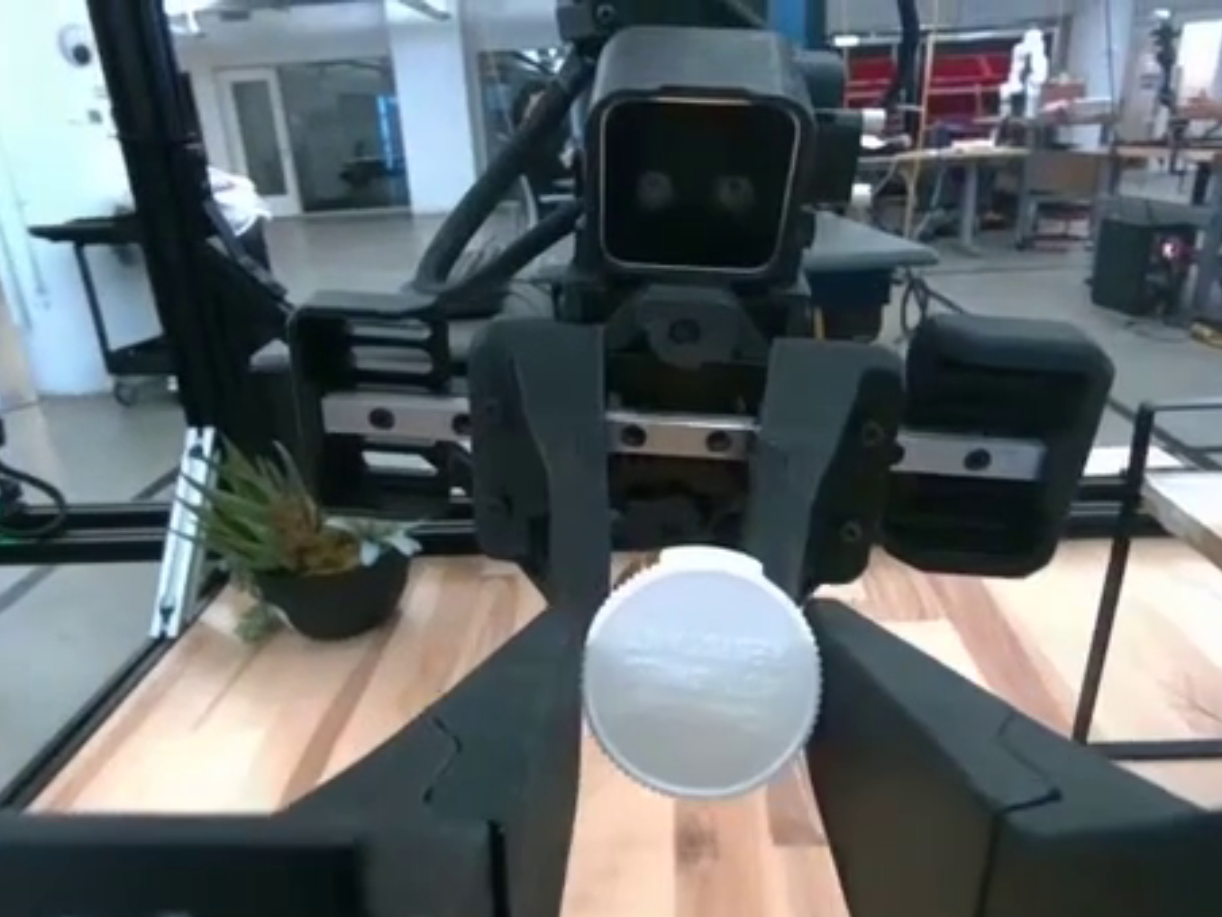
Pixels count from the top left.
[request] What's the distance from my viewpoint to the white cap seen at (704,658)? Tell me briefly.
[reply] The depth of the white cap seen at (704,658) is 94 millimeters.
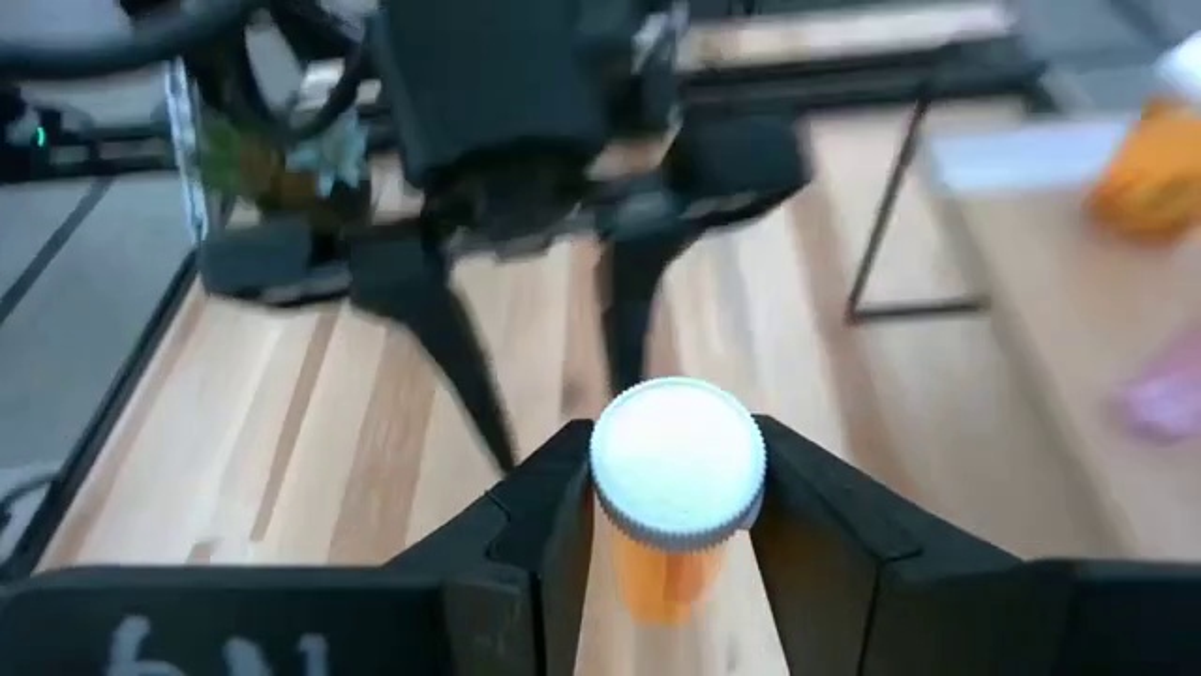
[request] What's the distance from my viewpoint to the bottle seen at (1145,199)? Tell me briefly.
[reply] The depth of the bottle seen at (1145,199) is 236 millimeters.
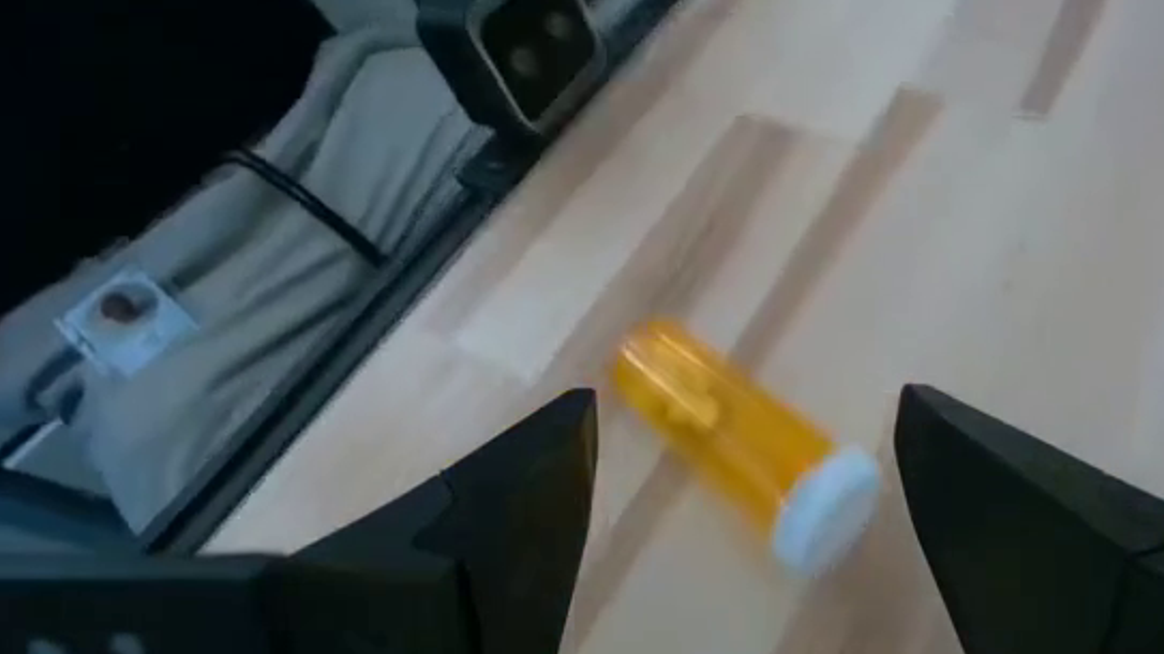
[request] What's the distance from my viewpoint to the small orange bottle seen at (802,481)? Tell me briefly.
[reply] The depth of the small orange bottle seen at (802,481) is 131 millimeters.
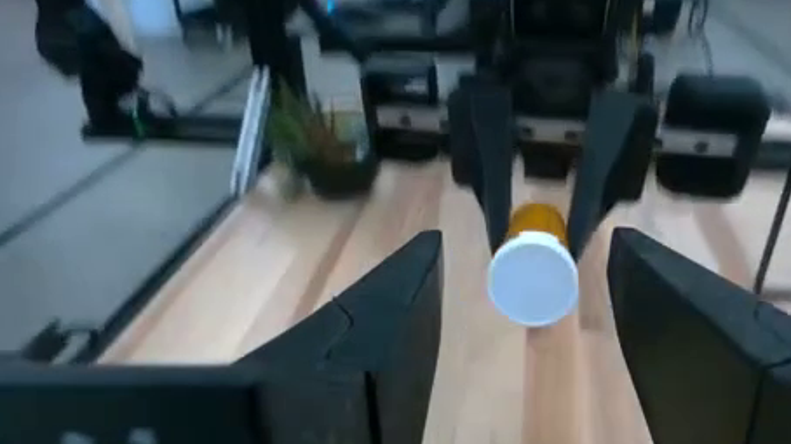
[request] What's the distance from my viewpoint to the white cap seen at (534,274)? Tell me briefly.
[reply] The depth of the white cap seen at (534,274) is 161 millimeters.
